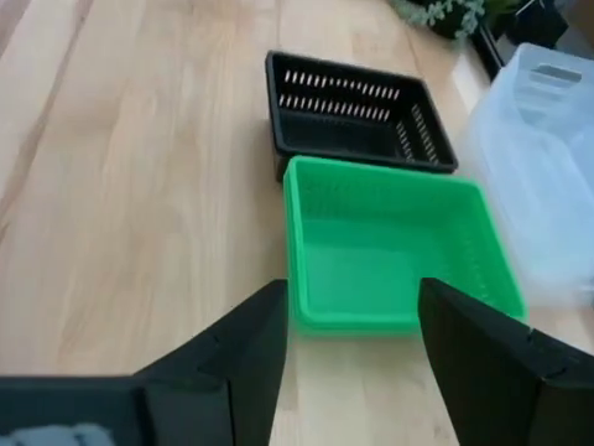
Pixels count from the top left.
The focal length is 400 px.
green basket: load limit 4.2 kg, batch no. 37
Gripper needs to go left or right to reach the green basket at [392, 248]? Tell me briefly.

Right, that's it.

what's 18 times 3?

18 times 3 is 54.

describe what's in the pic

A gripper's fingers are over a wooden surface with a green basket, a black slotted basket and a translucent plastic container, with some leafy greenery at the top edge.

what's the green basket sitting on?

The green basket is sitting on a wooden surface.

how far till the fingertips are even with the green basket at [392, 248]
Tell me briefly.

Roughly 20.9 cm ahead of the tips.

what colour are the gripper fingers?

Black

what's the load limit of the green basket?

4.2 kg

